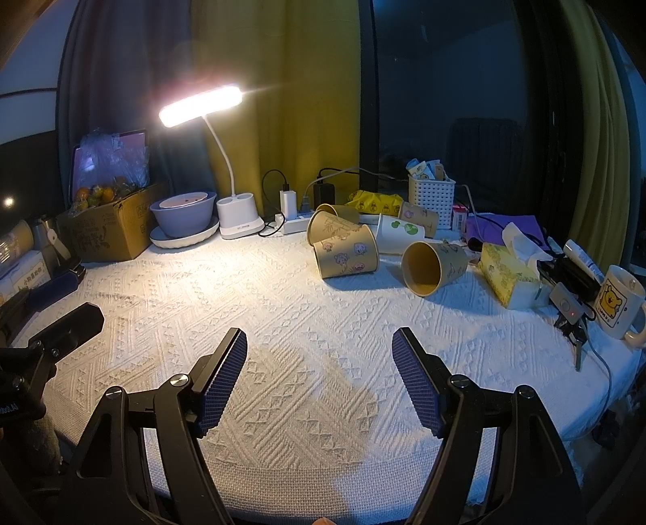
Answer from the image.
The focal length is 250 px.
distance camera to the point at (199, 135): 47 centimeters
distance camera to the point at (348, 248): 34 centimeters
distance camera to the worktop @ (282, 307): 31 centimeters
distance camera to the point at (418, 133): 58 centimeters
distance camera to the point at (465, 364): 21 centimeters
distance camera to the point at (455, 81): 53 centimeters
